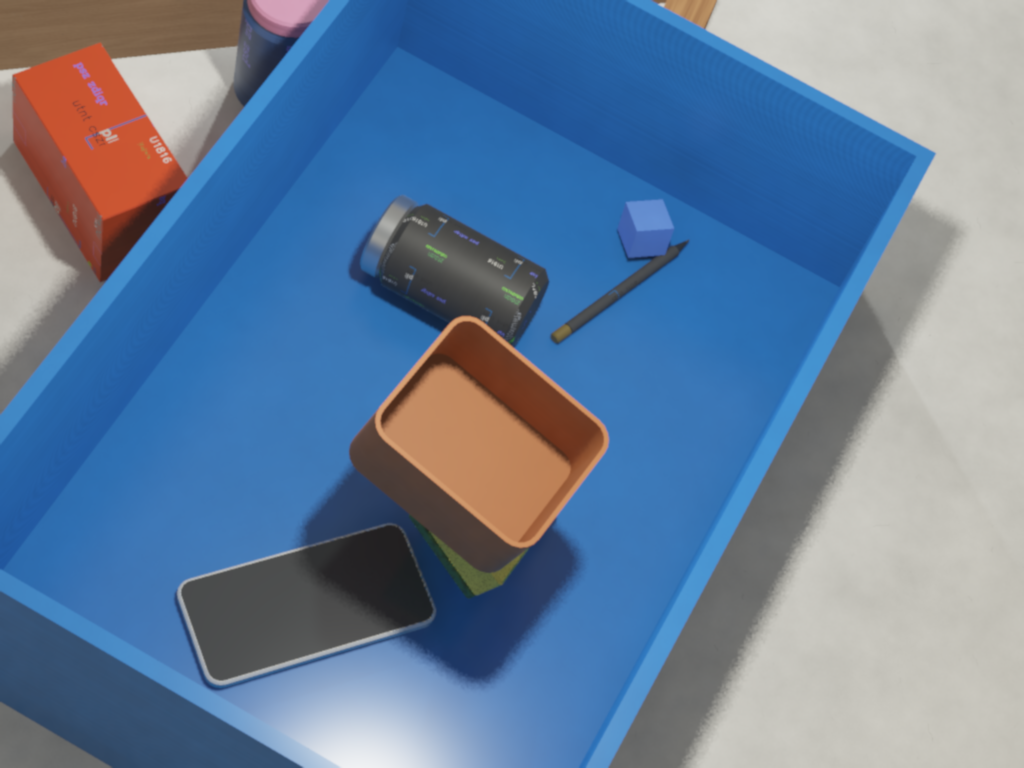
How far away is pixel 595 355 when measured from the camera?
154.6 cm

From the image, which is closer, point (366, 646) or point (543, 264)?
point (366, 646)

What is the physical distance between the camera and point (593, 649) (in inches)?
56.39

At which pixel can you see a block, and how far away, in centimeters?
(645, 228), 156.3 centimeters

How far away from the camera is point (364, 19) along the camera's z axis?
1.51 meters

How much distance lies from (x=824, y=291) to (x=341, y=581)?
0.44m

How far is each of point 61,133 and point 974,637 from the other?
0.71 meters

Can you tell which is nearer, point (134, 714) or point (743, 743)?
point (134, 714)

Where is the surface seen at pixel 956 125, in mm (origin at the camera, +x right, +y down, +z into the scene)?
(350, -204, 1719)

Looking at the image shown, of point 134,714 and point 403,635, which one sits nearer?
point 134,714

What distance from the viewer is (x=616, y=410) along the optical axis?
152.7 centimetres

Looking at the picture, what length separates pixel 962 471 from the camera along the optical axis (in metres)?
1.56

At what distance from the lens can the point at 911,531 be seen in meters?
1.53

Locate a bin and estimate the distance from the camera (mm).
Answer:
(479,446), 1377 mm

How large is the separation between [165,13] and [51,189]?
3.940 ft

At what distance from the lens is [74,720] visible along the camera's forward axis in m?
1.30

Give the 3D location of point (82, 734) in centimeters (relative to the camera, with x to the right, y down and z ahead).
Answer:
(-25.9, 21.1, 131.6)

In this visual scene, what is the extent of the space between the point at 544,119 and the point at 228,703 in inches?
23.80

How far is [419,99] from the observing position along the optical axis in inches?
64.16
